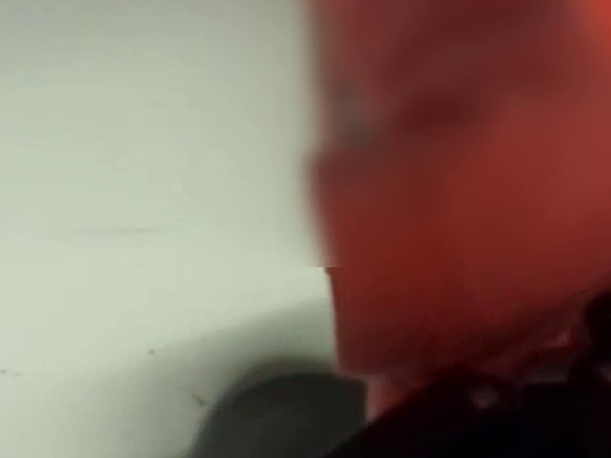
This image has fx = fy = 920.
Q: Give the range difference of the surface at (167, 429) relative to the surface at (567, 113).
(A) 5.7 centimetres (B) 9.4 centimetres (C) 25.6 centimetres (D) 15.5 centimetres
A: (C)
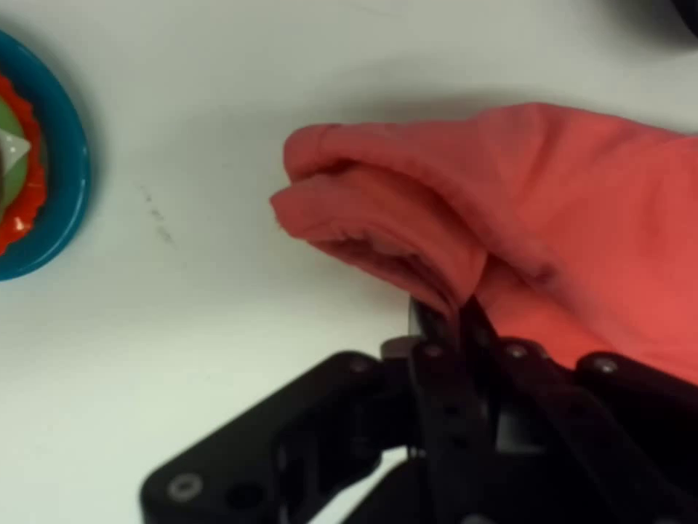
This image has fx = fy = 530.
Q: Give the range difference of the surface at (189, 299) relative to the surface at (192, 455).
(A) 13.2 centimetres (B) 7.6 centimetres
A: (A)
